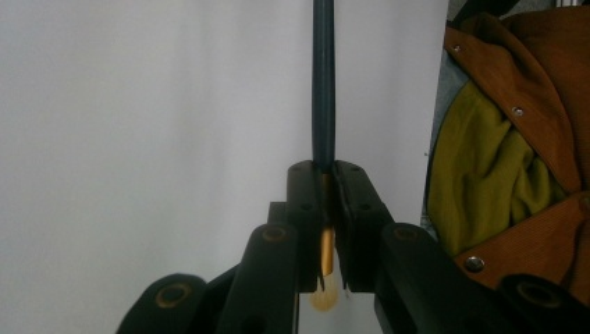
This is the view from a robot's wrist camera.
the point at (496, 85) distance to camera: 26.8 centimetres
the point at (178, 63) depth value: 18.3 centimetres
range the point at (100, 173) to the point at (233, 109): 8.3 centimetres
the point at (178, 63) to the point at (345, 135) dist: 11.3 centimetres
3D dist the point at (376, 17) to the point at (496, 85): 14.0 centimetres
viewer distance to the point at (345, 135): 19.5 centimetres
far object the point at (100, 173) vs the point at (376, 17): the point at (376, 17)
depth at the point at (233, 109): 18.5 centimetres
